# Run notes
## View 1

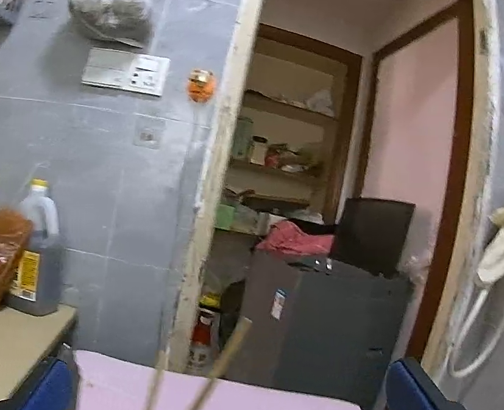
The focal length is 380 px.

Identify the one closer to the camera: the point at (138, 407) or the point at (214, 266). The point at (138, 407).
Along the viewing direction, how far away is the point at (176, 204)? 0.75 meters.
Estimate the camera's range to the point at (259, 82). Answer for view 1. 2.14 meters.
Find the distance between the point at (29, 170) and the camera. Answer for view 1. 0.68 meters.
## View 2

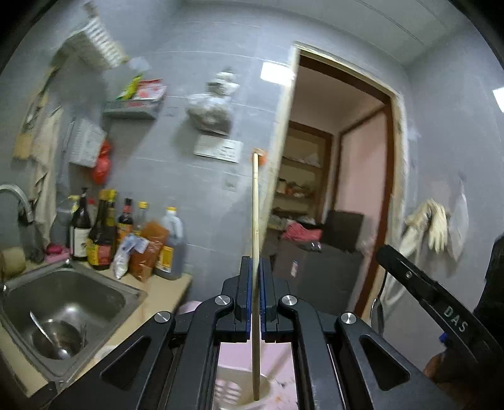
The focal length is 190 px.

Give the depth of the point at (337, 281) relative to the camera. 1.18 meters.
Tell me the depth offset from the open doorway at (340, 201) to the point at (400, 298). -1.01 meters.
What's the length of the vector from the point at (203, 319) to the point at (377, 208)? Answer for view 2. 1.42 meters.
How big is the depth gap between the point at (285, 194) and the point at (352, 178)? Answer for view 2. 0.46 meters.
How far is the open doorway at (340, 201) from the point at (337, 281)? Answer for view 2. 0.86 meters.
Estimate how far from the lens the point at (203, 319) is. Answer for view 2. 0.07 meters.
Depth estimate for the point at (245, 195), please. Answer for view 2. 0.73 meters.
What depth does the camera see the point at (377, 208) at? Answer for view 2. 1.16 meters.
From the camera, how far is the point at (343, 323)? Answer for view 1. 1.23 meters.
